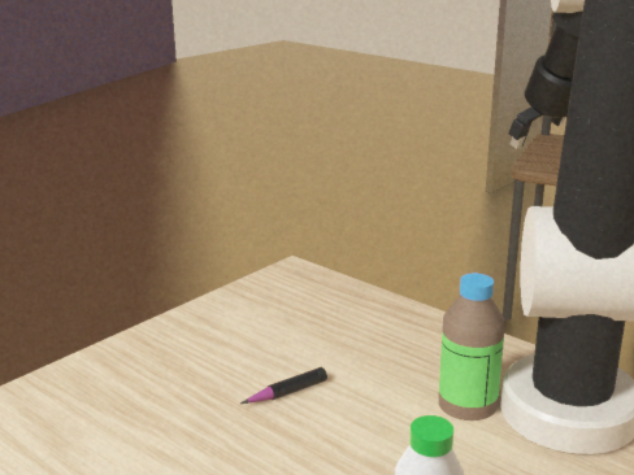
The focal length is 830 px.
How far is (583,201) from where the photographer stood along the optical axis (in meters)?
0.645

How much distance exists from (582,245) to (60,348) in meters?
1.878

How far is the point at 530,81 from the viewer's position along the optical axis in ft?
3.297

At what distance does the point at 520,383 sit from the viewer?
765 mm

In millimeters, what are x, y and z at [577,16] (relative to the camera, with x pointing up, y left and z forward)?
(247, -291, 906)

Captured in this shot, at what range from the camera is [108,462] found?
0.725 meters

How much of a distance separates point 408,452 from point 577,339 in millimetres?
221

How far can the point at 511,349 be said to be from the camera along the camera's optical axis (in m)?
0.889

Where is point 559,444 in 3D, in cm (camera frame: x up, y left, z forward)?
(-18.3, -21.4, 71.8)

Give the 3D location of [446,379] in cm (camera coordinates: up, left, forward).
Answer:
(-13.4, -12.2, 77.0)

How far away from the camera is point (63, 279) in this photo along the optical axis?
8.782 ft

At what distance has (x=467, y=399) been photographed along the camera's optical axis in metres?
0.762

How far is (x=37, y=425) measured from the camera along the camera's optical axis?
77.8 centimetres

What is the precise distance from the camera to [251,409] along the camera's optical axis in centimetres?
79.5
